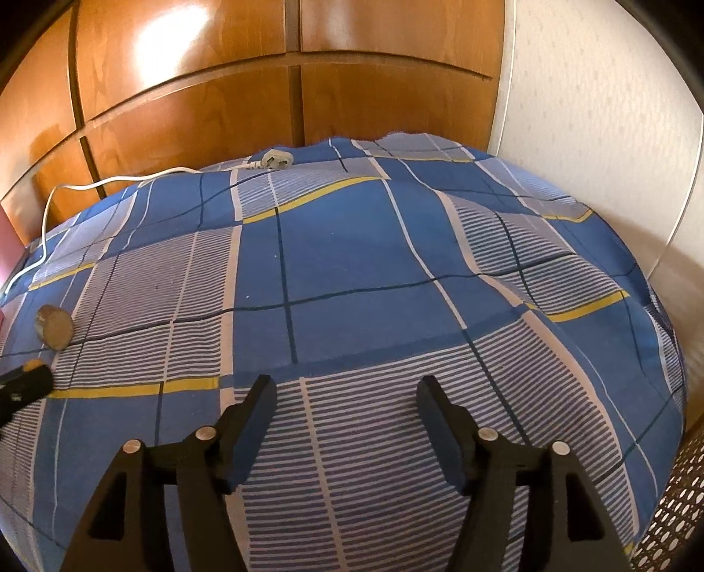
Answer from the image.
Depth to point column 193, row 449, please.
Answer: It's roughly 6.3 centimetres from the lens.
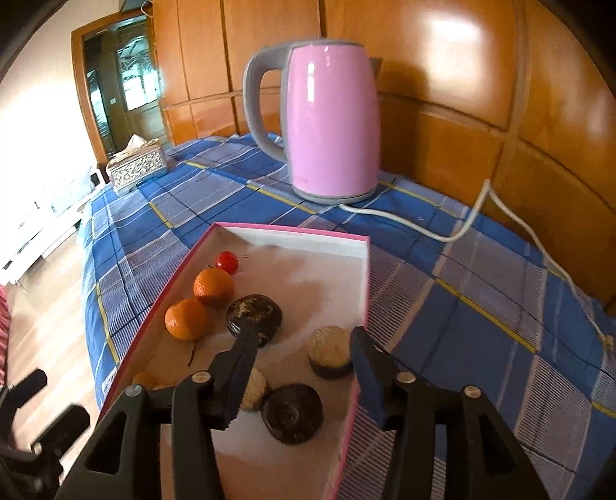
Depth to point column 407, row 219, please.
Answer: It's roughly 31.2 centimetres from the lens.
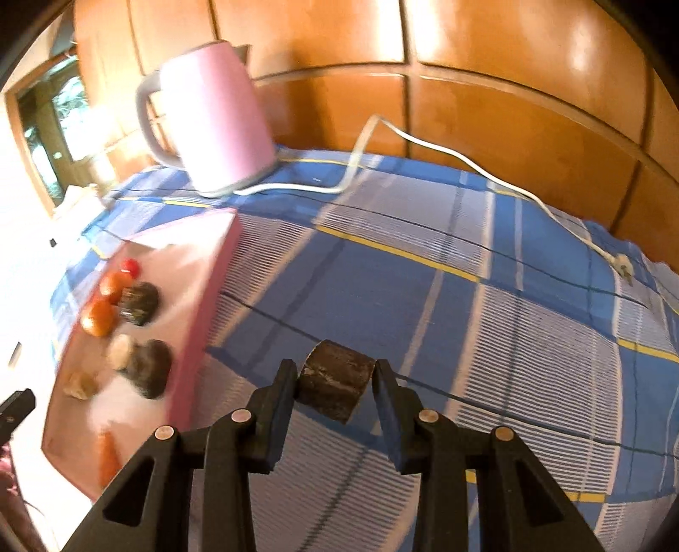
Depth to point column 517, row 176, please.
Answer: It's roughly 29.4 centimetres from the lens.
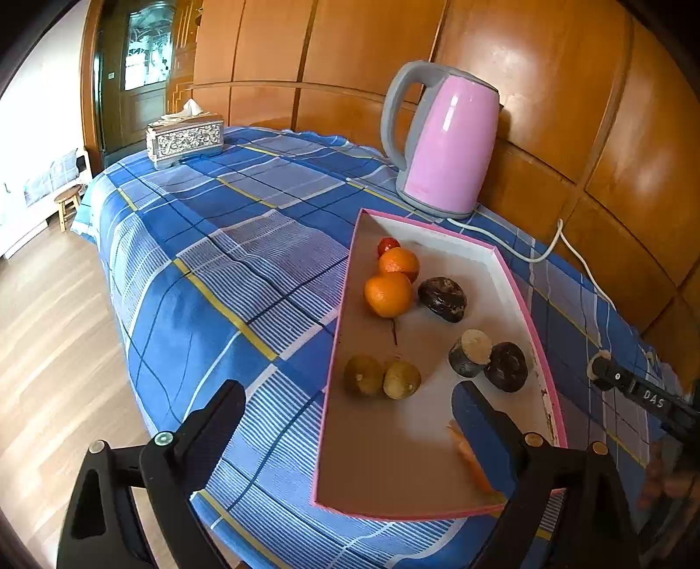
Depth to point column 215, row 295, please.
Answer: It's roughly 21.8 centimetres from the lens.
